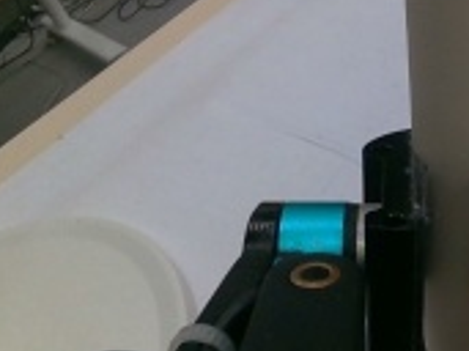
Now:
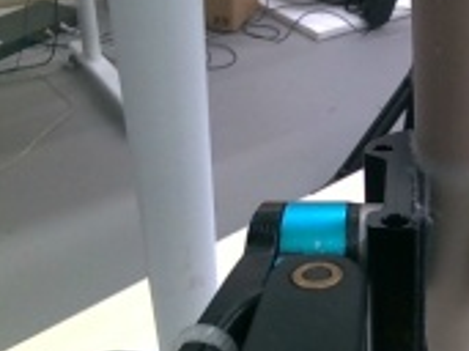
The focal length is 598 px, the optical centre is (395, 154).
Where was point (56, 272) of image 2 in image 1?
hidden
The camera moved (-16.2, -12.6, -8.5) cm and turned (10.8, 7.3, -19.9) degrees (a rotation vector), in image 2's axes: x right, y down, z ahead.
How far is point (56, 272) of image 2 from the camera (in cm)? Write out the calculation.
In image 1: hidden, so can't triangulate
Estimated depth ~ 123.6 cm
